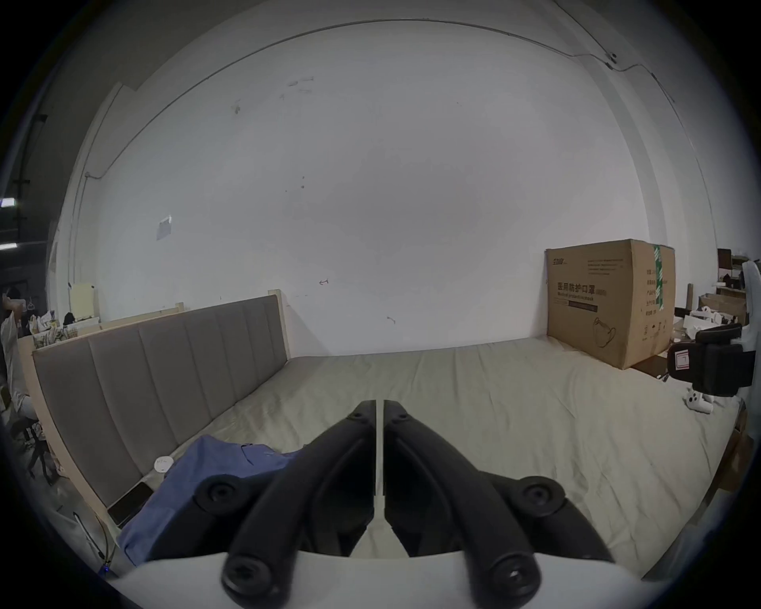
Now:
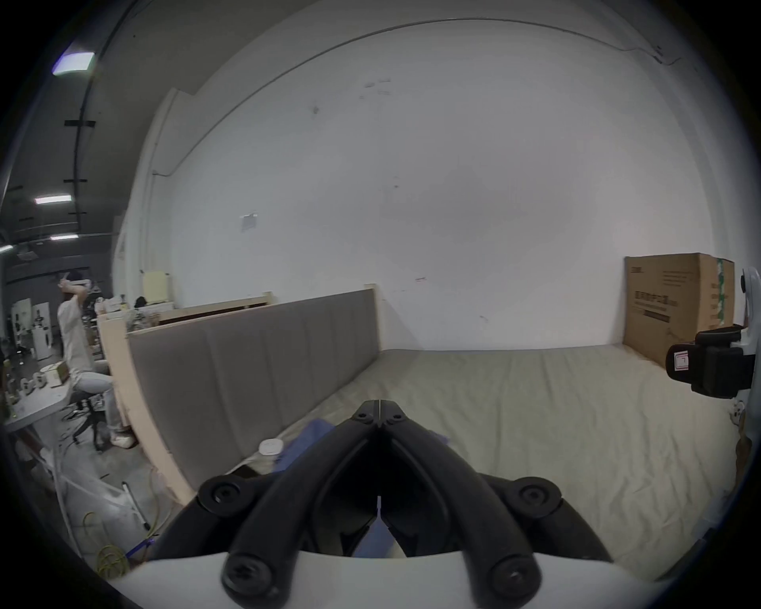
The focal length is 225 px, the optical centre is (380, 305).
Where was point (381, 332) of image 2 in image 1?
[288, 340]
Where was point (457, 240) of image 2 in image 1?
[360, 240]
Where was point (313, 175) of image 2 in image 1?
[223, 177]
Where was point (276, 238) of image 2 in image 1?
[186, 245]
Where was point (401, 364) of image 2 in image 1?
[304, 372]
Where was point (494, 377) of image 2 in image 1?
[397, 381]
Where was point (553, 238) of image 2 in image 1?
[463, 234]
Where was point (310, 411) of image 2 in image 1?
[206, 427]
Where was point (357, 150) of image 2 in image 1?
[266, 151]
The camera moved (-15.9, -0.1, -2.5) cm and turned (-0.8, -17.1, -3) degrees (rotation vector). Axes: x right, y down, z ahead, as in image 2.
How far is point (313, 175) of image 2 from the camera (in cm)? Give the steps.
Match in image 1: (223, 177)
Lens distortion: too large to triangulate
Estimated depth ≈ 133.6 cm
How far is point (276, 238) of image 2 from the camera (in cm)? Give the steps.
Match in image 1: (186, 245)
Lens distortion: too large to triangulate
Estimated depth ≈ 150.6 cm
